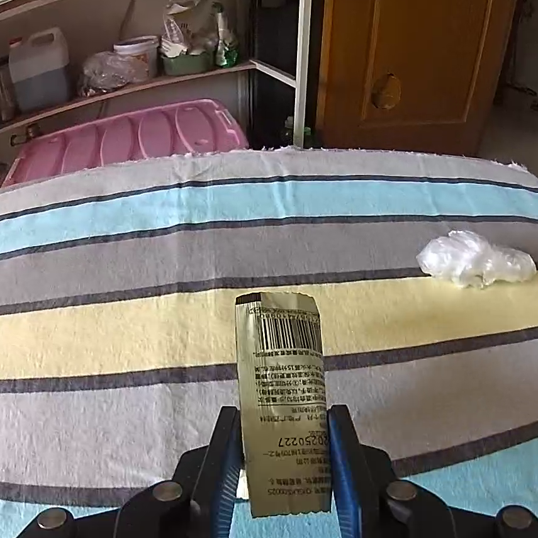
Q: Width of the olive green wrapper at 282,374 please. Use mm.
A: 26 mm
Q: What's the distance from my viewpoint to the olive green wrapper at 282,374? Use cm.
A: 11.9 cm
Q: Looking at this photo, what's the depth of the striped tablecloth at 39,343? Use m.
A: 0.163 m
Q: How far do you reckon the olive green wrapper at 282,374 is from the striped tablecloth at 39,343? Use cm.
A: 12.9 cm
